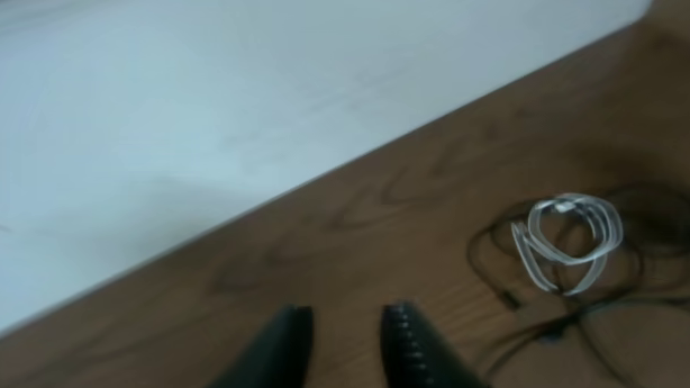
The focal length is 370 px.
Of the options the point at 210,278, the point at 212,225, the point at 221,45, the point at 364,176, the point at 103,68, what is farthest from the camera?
the point at 364,176

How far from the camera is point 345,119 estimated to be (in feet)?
1.916

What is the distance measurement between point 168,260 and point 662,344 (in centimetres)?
66.9

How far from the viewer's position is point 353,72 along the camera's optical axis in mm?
528

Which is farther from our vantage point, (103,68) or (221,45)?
(221,45)

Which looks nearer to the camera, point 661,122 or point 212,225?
point 212,225

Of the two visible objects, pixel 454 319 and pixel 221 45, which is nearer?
pixel 221 45

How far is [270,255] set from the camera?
0.552 m

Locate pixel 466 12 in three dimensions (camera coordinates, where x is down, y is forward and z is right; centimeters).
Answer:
(-28.2, 56.2, 19.0)

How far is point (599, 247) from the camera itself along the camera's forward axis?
512 millimetres

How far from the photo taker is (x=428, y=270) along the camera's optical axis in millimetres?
515

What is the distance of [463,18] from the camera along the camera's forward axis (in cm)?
56.7

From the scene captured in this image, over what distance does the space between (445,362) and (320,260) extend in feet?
1.585

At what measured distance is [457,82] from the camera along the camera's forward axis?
0.664 meters

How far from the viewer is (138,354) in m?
0.478

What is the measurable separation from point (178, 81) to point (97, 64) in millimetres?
77

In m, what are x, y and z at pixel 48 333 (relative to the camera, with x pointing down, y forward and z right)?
(0.195, 0.507, -0.414)

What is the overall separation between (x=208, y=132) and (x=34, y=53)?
0.605ft

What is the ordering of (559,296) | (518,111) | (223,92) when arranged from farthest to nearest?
(518,111) → (559,296) → (223,92)

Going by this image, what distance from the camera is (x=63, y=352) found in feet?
1.606

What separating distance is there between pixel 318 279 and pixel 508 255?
0.272m

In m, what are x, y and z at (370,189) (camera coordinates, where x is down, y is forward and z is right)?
(-0.007, 0.614, 0.042)

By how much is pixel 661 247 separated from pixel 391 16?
495 millimetres
